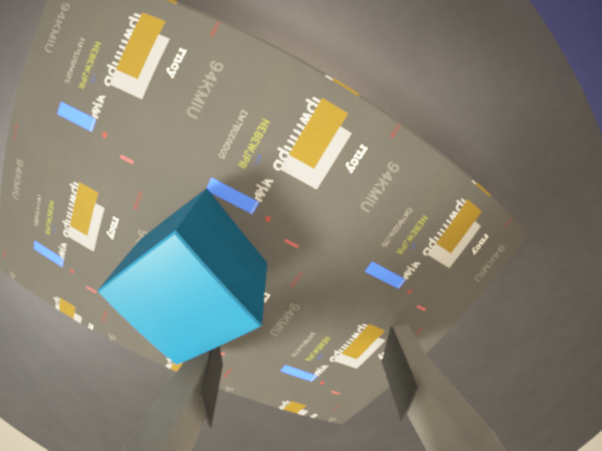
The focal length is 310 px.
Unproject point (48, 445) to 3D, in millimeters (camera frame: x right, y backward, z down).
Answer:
(-360, -267, 326)

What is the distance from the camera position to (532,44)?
0.353 ft

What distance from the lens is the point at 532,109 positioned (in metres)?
0.121

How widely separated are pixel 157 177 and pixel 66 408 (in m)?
0.291

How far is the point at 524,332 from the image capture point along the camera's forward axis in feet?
0.609

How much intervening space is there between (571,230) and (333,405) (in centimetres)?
18.6

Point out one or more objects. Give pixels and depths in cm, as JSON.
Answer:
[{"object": "block", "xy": [191, 282], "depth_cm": 7.6}, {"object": "book", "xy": [274, 166], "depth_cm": 10.1}]

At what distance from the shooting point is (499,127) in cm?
12.5

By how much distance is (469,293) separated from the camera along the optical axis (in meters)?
0.128

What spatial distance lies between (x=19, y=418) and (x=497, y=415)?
582 mm

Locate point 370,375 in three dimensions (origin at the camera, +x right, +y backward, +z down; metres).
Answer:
(0.036, -0.146, 0.077)

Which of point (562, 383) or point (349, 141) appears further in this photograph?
point (562, 383)

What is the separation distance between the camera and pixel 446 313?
132mm

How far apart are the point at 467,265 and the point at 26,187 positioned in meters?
0.192

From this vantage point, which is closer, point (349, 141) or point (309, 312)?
point (349, 141)

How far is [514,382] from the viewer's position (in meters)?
0.215

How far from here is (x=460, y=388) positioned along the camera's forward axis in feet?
0.676
